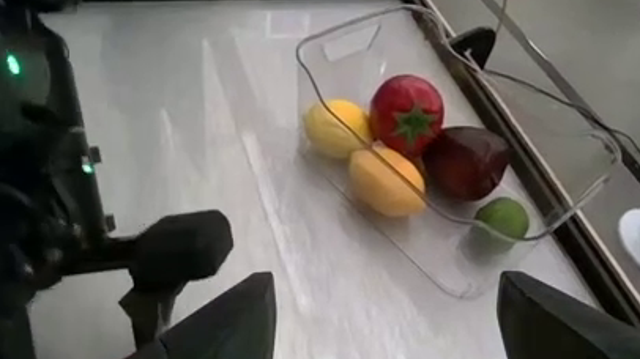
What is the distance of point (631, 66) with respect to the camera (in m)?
2.482

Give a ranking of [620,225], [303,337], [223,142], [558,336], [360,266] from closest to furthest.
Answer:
[558,336]
[303,337]
[360,266]
[223,142]
[620,225]

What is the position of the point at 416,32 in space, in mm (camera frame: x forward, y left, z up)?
(689, -130, 195)

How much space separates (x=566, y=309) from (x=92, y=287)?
0.371 meters

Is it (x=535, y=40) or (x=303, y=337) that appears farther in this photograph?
(x=535, y=40)

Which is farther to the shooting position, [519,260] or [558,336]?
[519,260]

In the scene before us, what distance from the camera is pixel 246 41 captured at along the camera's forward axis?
0.623 meters

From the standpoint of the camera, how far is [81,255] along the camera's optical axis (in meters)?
0.258

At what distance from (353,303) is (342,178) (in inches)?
5.09

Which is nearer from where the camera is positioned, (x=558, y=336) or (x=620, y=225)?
(x=558, y=336)

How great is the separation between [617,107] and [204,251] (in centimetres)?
244.0

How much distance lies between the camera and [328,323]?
1.279ft

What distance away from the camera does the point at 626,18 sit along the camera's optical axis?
9.223 feet

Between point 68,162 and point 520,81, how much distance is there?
2262mm

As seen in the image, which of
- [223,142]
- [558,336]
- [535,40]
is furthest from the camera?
[535,40]

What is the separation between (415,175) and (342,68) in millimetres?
210

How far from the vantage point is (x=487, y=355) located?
1.276 ft

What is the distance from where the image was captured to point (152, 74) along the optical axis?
558mm

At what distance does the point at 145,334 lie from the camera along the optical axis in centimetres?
27.0

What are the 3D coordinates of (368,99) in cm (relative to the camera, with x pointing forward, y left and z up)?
(57.5, -5.4, 8.8)

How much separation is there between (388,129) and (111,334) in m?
0.279

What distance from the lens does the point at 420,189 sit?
0.450m

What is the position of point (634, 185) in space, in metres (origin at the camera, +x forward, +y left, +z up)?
(1.898, -1.199, -0.021)
